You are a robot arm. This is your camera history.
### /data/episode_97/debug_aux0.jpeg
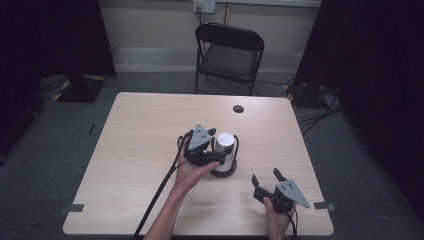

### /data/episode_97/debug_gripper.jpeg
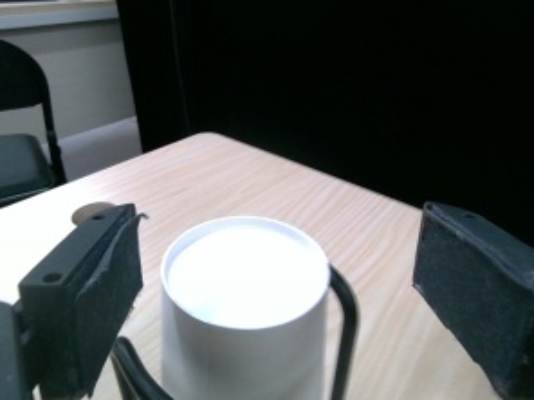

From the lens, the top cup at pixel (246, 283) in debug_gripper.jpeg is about 13.6 cm away.
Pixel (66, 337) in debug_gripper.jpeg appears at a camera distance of 6.3 cm.
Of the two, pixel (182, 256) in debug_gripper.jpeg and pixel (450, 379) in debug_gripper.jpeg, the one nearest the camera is pixel (182, 256) in debug_gripper.jpeg.
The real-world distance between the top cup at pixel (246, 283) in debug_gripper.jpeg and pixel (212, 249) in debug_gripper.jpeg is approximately 2.5 cm.
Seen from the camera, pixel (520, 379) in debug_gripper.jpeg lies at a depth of 7.2 cm.
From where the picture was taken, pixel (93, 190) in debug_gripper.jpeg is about 44.9 cm away.
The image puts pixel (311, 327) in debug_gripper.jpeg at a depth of 13.0 cm.
